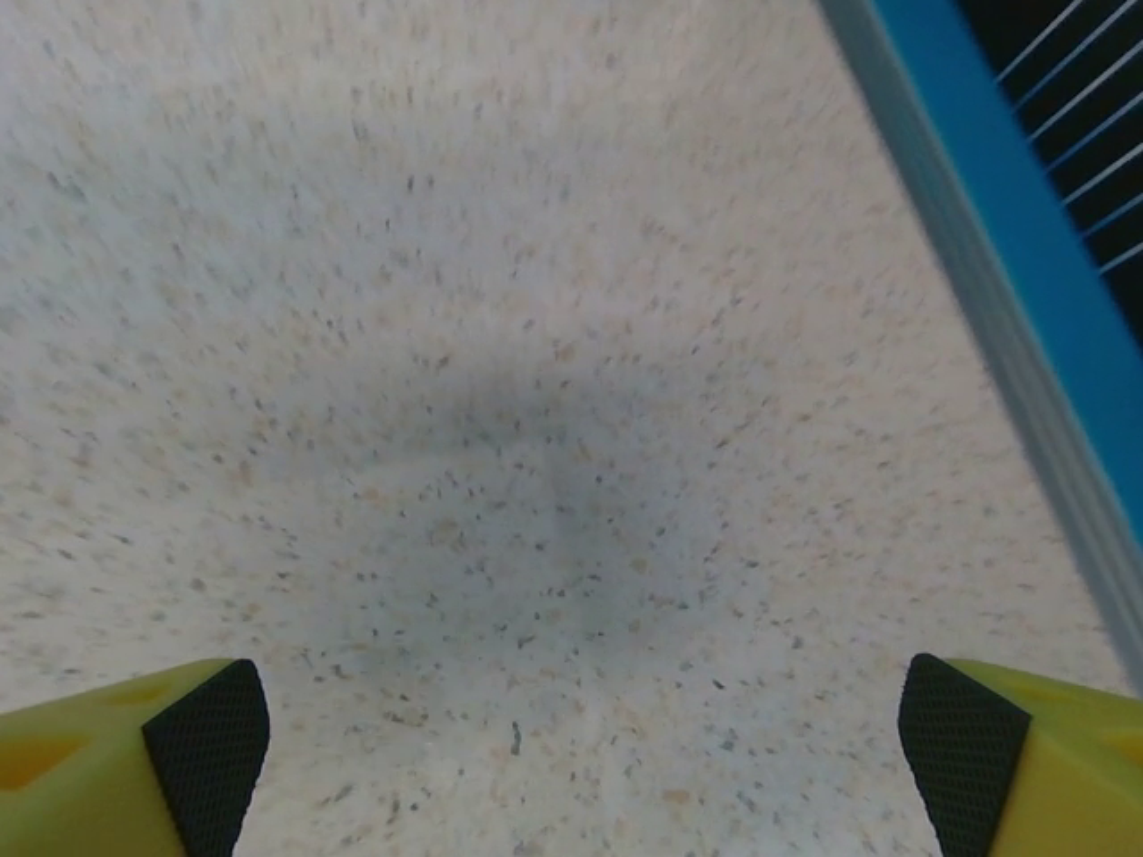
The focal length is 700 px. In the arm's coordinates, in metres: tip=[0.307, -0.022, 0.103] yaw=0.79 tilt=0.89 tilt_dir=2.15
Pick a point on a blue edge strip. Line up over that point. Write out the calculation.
Blue edge strip: pixel (1061, 352)
Spot straight below the gripper: (490, 713)
Gap right in the image: about 0.225 m
Gap up in the image: about 0.136 m
Image right, in the arm's axes = (cos(yaw), sin(yaw)) = (cos(0.79), sin(0.79)) = (0.704, 0.710)
Image up, in the arm's axes = (-sin(yaw), cos(yaw)) = (-0.710, 0.704)
Move = gap right * image right + gap up * image up = 0.225 * (0.704, 0.710) + 0.136 * (-0.710, 0.704) = (0.062, 0.255) m
Target = tip + move = (0.307, -0.022) + (0.062, 0.255) = (0.369, 0.233) m
Length of the move = sqrt(0.062^2 + 0.255^2) = 0.262 m
Lined up before the move (within 0.02 m)? 0.262 >= 0.02, so no
